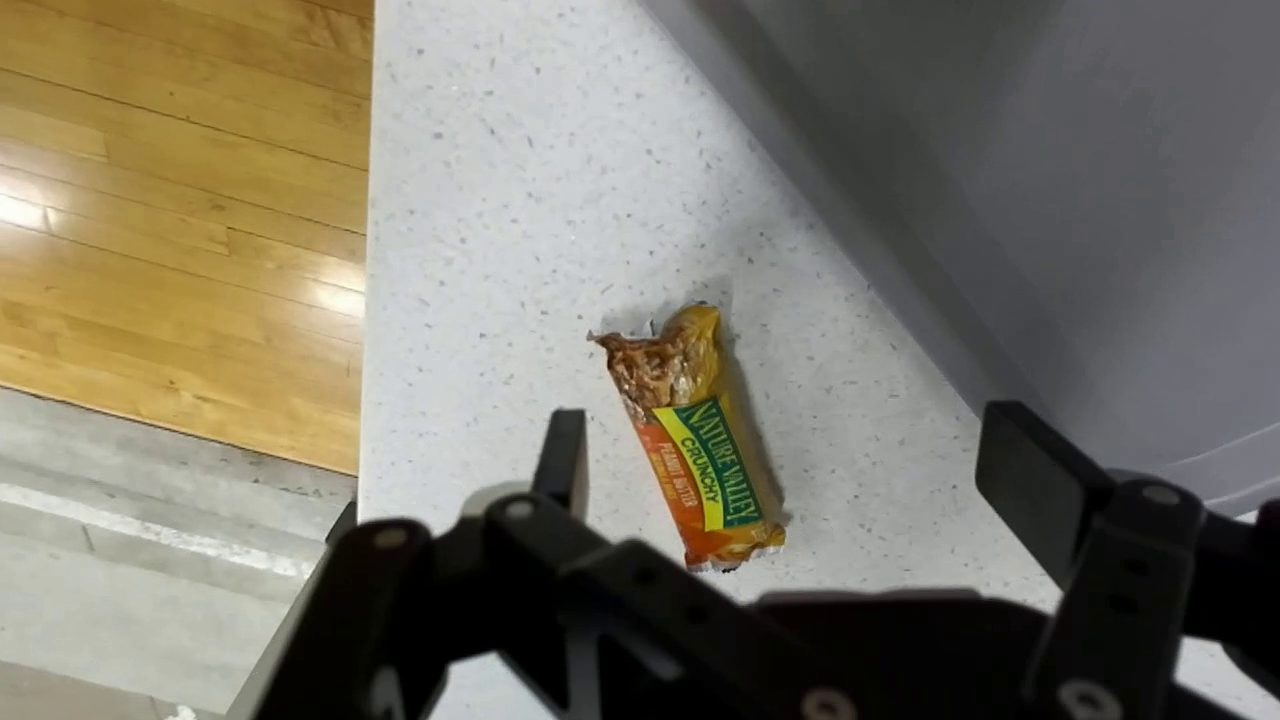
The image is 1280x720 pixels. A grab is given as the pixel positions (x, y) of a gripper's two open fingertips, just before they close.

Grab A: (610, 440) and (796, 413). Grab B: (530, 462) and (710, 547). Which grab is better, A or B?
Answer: A

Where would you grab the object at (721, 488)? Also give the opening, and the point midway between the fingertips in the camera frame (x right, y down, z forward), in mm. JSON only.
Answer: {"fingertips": [[633, 448], [776, 418]], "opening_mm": 60, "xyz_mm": [22, 33, 293]}

